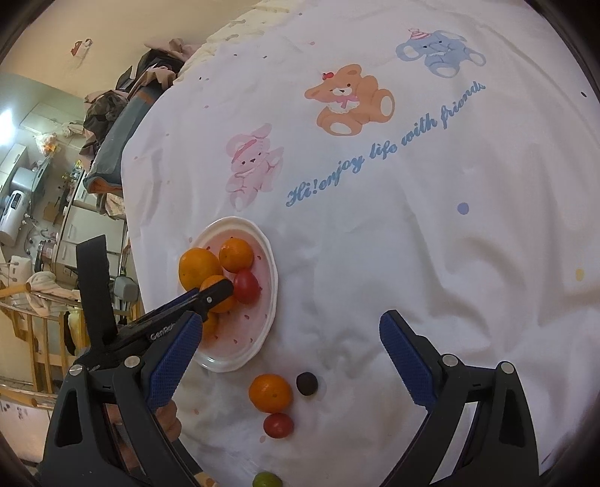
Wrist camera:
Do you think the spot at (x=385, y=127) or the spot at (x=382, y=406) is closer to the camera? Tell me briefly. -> Looks like the spot at (x=382, y=406).
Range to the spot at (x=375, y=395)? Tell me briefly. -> Around 6.1 inches.
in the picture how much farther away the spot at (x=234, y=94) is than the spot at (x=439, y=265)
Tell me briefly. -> Close to 9.4 inches.
